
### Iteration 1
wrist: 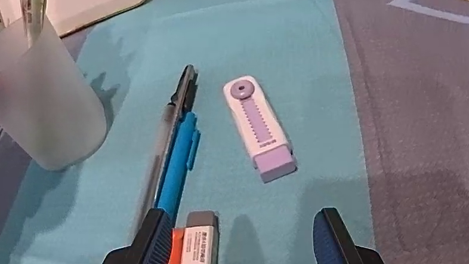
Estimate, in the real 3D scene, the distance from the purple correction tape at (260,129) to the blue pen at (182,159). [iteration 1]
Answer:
5.2cm

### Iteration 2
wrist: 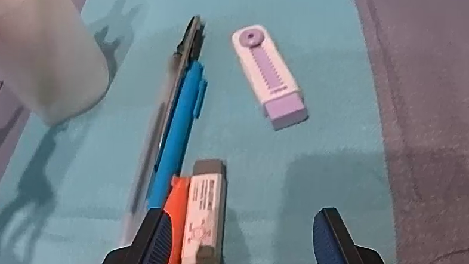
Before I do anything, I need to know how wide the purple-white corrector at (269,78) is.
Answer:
2.4cm
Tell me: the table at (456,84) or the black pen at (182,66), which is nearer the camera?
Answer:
The table

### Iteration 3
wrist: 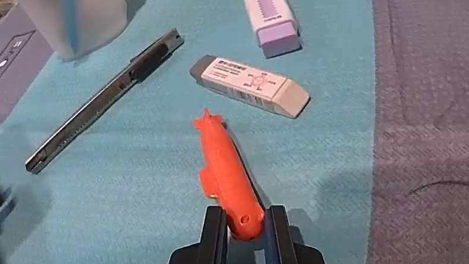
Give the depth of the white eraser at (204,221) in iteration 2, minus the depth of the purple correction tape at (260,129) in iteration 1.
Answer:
-5.0cm
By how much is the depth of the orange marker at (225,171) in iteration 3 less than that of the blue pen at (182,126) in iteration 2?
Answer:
6.7cm
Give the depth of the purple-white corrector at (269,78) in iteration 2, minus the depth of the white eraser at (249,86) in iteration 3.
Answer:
3.2cm
